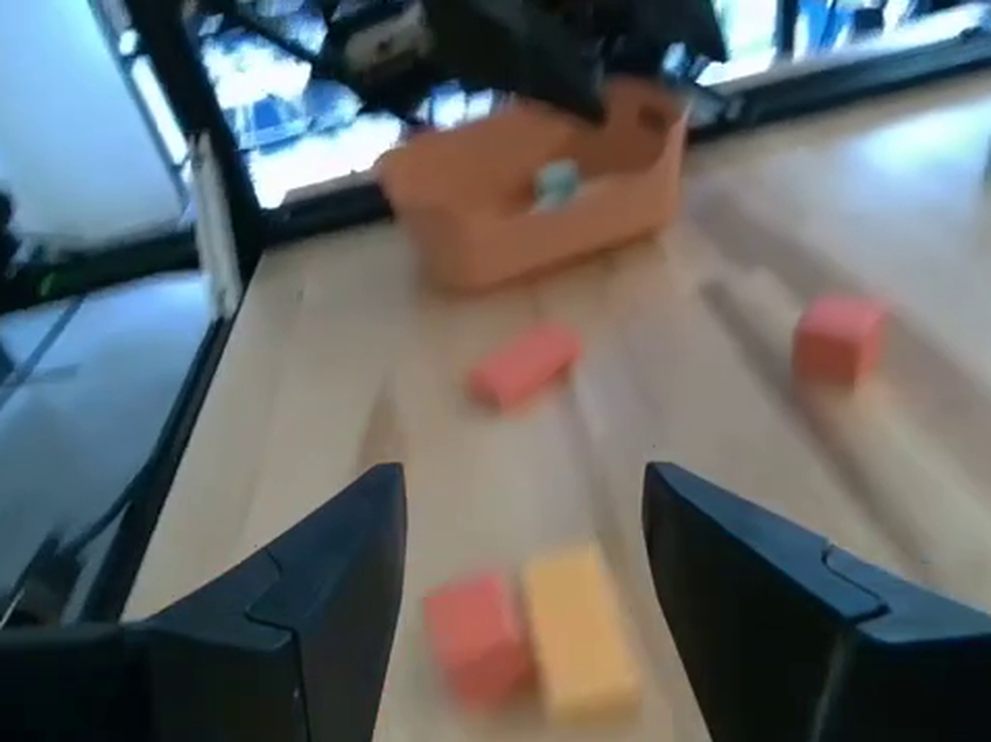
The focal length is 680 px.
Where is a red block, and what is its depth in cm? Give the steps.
Location: (475, 633)
Edges: (464, 579), (498, 705)
Apparent span = √((498 - 464)² + (705 - 579)²) = 131 px
Physical span ≈ 4.4 cm
Distance from the camera = focal length · physical span / apparent span = 680 · 4.4 / 131 = 22.8 cm
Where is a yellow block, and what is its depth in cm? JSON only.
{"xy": [577, 626], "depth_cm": 23.2}
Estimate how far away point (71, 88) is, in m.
2.60
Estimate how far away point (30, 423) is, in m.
2.23
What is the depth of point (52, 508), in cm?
182.3
